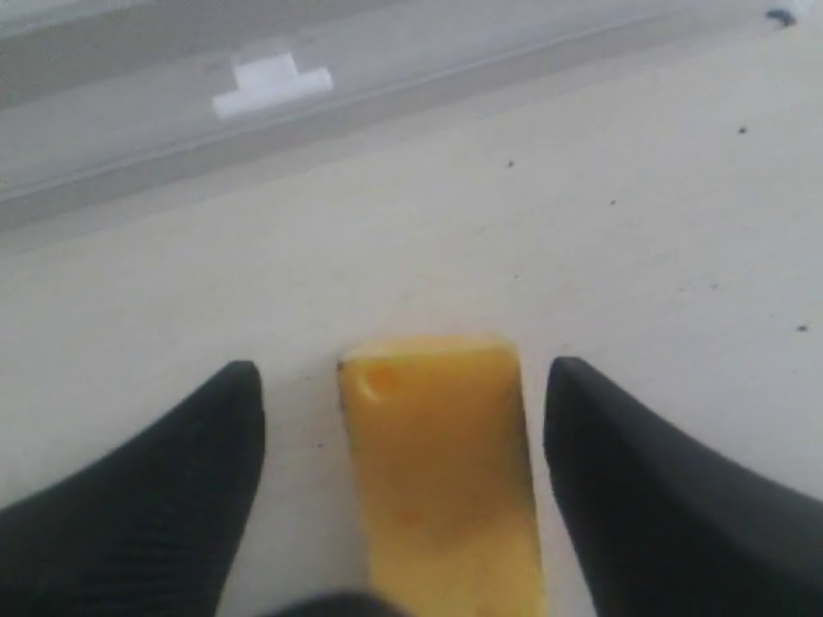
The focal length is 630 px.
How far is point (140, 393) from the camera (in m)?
0.163
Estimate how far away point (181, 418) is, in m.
0.098
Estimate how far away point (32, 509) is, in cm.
7.2
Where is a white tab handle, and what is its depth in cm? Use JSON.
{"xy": [271, 88], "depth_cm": 16.1}
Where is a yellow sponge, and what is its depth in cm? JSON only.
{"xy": [444, 477], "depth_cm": 11.2}
